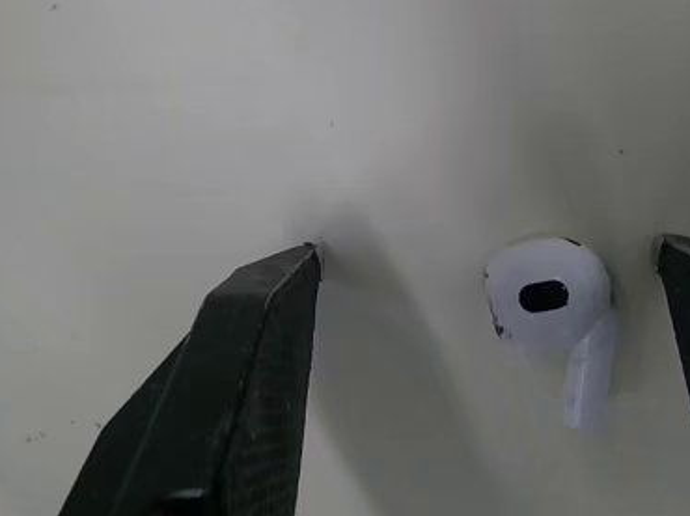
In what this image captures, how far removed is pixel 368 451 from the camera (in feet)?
0.37

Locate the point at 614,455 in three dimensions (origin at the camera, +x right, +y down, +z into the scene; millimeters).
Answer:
(40, 29, 105)

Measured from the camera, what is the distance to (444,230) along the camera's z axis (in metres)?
0.10

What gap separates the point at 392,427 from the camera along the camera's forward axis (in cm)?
11.0

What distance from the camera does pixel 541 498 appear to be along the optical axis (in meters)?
0.11

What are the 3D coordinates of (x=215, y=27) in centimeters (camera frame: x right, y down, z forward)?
(-1.7, -3.0, 9.4)

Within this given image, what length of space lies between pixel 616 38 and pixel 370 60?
31mm

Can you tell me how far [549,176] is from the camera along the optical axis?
0.306 ft

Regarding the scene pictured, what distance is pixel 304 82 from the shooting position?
9.5cm

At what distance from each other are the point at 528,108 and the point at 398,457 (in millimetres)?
55

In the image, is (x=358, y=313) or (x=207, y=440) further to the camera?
(x=358, y=313)

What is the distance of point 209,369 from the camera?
71 mm

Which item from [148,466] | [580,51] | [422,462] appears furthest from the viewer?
[422,462]

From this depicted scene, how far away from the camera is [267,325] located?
0.259ft

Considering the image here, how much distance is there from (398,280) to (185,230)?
3.1 centimetres

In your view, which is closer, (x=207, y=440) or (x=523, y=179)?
(x=207, y=440)

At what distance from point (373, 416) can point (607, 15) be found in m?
0.07

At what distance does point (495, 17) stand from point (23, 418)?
0.307 feet

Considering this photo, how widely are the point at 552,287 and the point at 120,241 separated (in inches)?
2.41

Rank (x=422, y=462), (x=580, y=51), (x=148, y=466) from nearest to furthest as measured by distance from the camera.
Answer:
(x=148, y=466), (x=580, y=51), (x=422, y=462)

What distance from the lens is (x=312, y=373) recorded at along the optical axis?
10.9cm

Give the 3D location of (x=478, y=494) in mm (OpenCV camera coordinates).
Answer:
(20, 36, 112)

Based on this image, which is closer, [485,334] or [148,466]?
[148,466]
